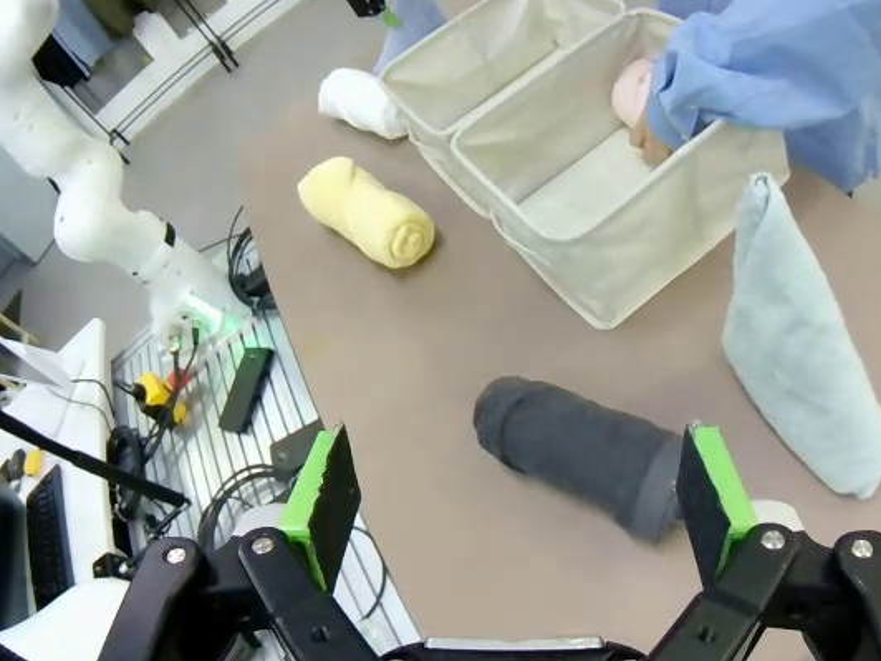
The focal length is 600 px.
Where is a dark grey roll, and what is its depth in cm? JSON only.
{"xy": [608, 456], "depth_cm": 44.0}
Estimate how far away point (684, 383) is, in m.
0.525
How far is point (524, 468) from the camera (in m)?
0.493
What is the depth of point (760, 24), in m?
0.414
